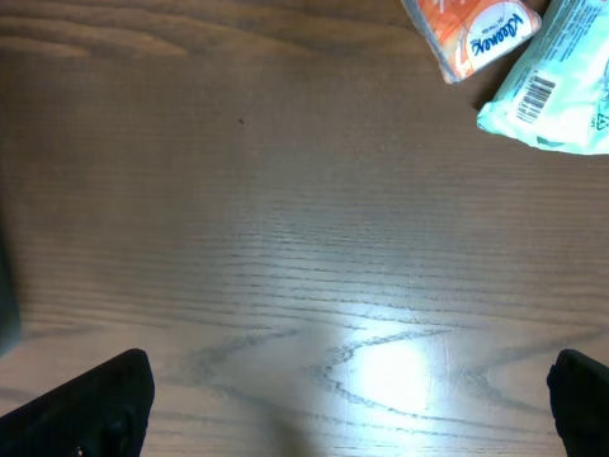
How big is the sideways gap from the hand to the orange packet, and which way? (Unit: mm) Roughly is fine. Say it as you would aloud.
Right by sixty-four millimetres.
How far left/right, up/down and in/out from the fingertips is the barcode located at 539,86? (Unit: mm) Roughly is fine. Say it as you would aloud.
Right by one hundred two millimetres, up by forty-five millimetres and forward by one hundred fifty-seven millimetres.
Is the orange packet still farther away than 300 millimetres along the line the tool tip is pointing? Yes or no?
No.
